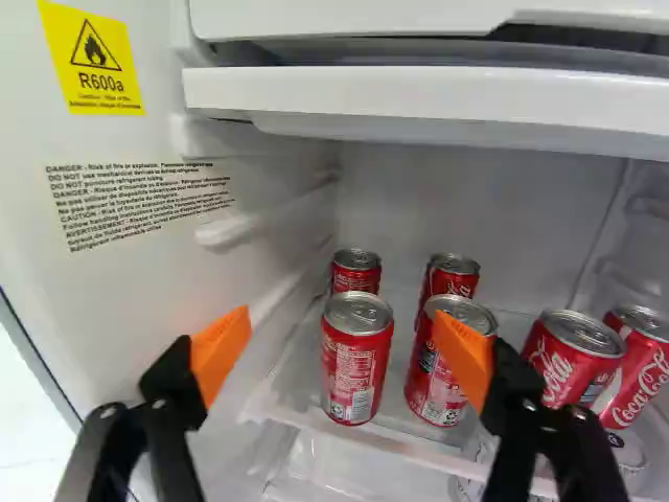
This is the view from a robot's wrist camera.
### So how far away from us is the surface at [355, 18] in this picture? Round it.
Around 0.09 m

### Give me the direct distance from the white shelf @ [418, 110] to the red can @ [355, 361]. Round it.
Around 0.16 m

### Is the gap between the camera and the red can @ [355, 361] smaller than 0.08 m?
No

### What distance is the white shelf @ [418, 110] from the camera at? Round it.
Around 0.09 m

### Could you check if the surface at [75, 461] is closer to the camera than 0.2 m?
Yes

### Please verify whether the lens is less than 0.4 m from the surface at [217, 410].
Yes

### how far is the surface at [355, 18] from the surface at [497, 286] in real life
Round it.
Around 0.40 m

